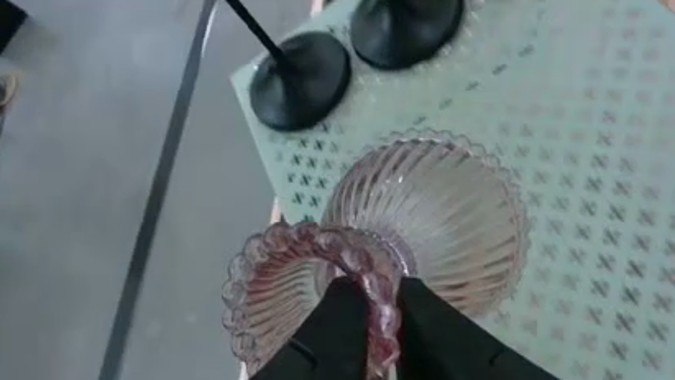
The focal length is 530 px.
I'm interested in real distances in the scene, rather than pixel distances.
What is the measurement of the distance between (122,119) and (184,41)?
38.1cm

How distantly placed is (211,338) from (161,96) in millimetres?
965

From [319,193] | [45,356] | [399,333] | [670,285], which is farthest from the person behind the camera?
[45,356]

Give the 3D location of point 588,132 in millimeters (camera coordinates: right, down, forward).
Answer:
(116, -26, 247)

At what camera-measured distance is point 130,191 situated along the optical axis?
6.099ft

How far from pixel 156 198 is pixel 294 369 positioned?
5.976 ft

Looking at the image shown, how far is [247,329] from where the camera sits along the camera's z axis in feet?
0.393

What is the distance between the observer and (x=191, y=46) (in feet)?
6.625

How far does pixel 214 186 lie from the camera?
1691 mm

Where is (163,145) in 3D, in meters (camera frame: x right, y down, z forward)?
(-0.615, -0.156, 1.877)

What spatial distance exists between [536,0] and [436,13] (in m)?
0.052

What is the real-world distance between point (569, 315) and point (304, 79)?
19.3cm

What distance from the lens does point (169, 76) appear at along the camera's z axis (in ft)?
6.580

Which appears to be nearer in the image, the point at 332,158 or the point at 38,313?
the point at 332,158

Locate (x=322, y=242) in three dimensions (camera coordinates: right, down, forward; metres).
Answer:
(-0.003, 0.011, 0.112)

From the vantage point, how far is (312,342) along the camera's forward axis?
7.5 centimetres

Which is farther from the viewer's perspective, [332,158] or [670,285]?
[332,158]

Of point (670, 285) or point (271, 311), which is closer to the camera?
point (271, 311)

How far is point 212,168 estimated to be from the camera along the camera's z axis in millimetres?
1728

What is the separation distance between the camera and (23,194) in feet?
7.006

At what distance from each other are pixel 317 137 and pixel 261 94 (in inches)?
1.88

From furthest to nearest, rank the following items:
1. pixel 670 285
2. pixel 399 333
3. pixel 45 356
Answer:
pixel 45 356 → pixel 670 285 → pixel 399 333

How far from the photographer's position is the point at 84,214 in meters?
1.920
